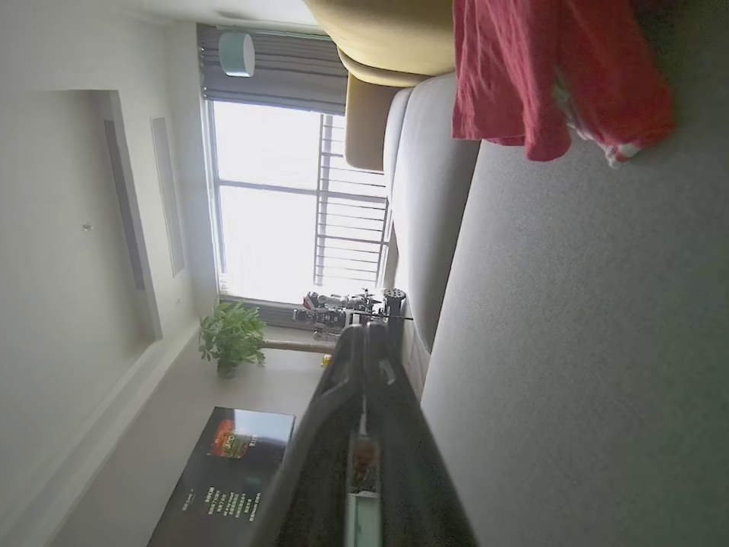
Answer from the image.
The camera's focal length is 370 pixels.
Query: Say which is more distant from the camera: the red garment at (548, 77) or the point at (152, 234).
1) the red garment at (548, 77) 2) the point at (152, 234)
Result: 2
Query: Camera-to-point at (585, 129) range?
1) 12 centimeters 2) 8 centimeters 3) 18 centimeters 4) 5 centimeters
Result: 3
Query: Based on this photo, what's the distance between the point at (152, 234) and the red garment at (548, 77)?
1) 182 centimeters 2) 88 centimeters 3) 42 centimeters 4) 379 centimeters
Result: 4
